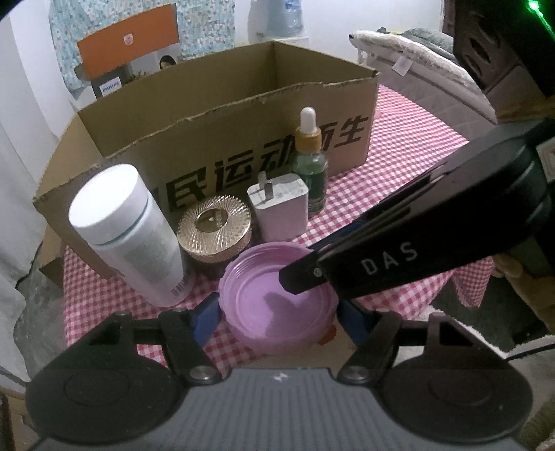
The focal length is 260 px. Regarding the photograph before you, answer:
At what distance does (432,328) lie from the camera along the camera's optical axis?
0.078 metres

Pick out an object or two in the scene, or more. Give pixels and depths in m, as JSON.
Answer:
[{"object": "green dropper bottle", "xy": [310, 163], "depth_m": 0.197}, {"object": "white bottle", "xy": [128, 232], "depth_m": 0.127}, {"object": "cardboard box", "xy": [243, 139], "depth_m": 0.183}, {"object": "white plug charger", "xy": [279, 208], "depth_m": 0.192}, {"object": "gold ribbed lid", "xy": [214, 227], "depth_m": 0.182}, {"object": "purple bowl", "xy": [278, 302], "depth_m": 0.153}]

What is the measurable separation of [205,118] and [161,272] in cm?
10.7

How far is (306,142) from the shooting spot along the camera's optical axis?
0.185 m

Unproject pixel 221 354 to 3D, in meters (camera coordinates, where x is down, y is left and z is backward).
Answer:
(0.080, 0.041, -0.163)

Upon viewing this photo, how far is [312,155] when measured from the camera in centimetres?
19.4

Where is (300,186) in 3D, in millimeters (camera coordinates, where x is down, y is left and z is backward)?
(-40, -15, -197)

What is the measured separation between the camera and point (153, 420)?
0.041m

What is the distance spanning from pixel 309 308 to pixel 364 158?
0.198 m

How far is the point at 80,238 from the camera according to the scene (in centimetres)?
16.0

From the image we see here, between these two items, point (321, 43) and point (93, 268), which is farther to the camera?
point (321, 43)

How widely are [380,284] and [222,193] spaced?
0.520ft

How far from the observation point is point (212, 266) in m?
0.182

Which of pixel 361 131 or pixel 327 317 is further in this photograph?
pixel 361 131

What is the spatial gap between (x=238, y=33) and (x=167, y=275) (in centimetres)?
190.0

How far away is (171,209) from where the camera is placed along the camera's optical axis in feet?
0.641

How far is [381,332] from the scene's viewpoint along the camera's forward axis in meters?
0.082
